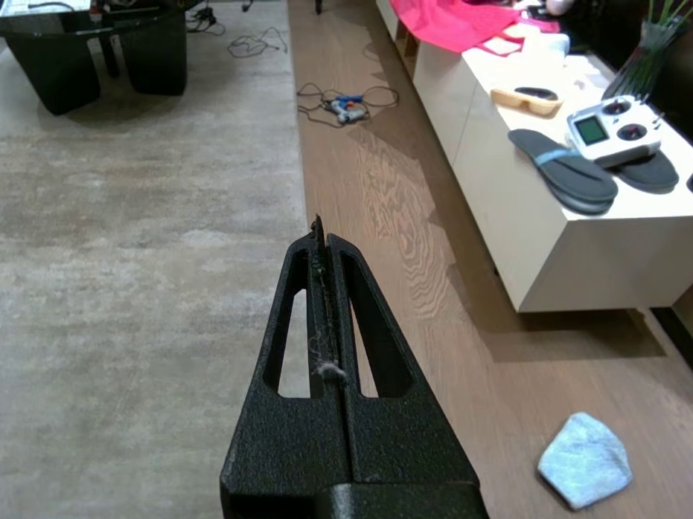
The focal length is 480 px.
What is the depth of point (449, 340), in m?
1.192
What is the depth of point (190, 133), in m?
1.797
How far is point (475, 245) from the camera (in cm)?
140.9
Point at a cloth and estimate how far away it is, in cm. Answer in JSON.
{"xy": [585, 459], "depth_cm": 94.5}
